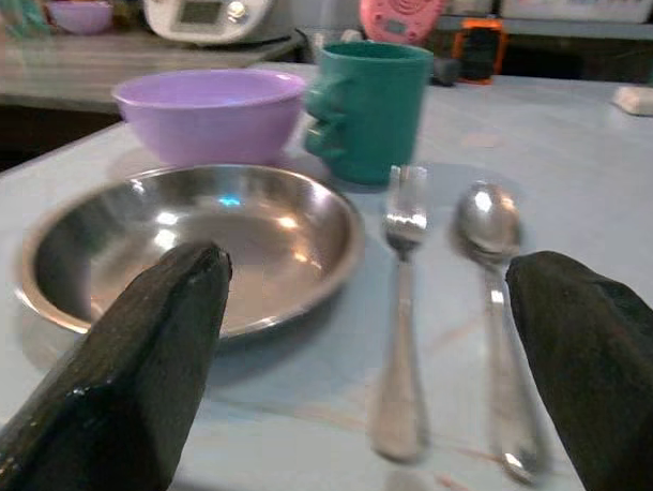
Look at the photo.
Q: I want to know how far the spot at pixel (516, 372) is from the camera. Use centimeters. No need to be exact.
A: 17 centimeters.
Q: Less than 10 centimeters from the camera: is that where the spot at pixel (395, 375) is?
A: No.
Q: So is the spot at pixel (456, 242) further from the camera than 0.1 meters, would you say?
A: Yes.
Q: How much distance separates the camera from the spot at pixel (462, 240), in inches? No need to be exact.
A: 10 inches.
